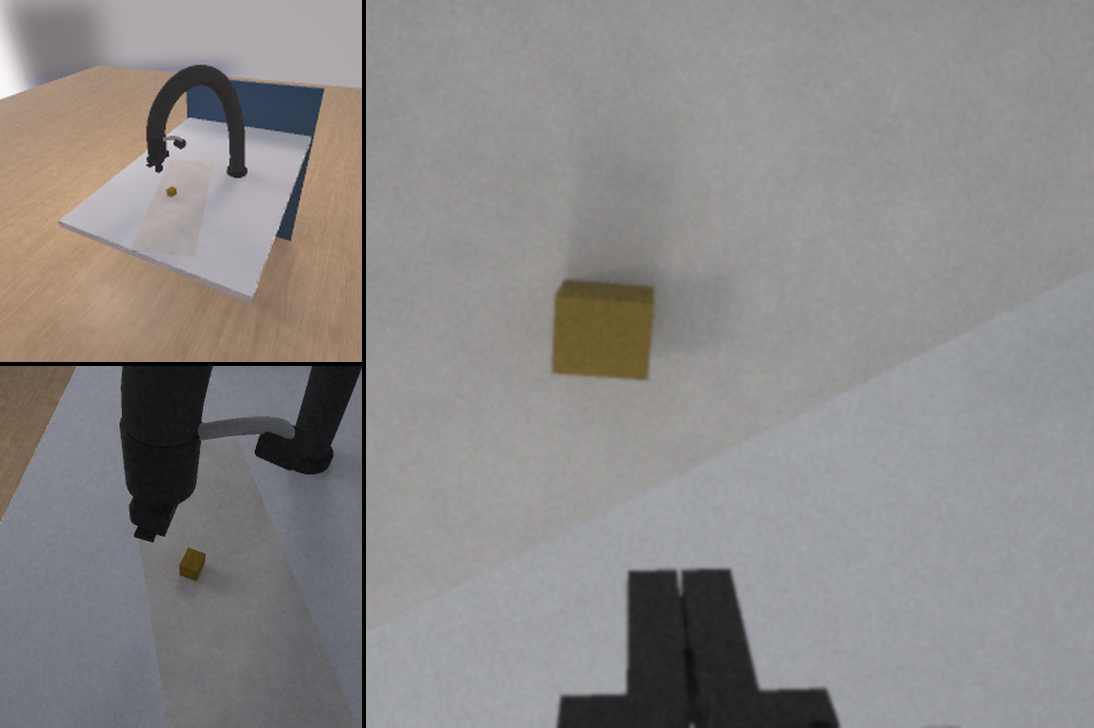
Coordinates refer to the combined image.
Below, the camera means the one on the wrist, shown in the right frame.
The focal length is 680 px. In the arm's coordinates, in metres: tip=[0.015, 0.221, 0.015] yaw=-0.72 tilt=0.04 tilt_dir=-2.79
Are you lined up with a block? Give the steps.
Block: pixel (603, 330)
Going straight down, the gripper lands at: (664, 410)
Error right in the picture: about -0.021 m
Error up in the picture: about 0.040 m
Picture right, in the arm's axes = (cos(yaw), sin(yaw)) = (cos(-0.72), sin(-0.72)) = (0.752, -0.659)
Picture up, in the arm's axes = (-sin(yaw), cos(yaw)) = (0.659, 0.752)
Move = error right * picture right + error up * picture up = -0.021 * (0.752, -0.659) + 0.040 * (0.659, 0.752) = (0.011, 0.044) m
New position = tip + move = (0.015, 0.221) + (0.011, 0.044) = (0.026, 0.265) m
Distance to move = sqrt(0.011^2 + 0.044^2) = 0.045 m
Lined up (within 0.02 m)? 0.045 >= 0.02, so no
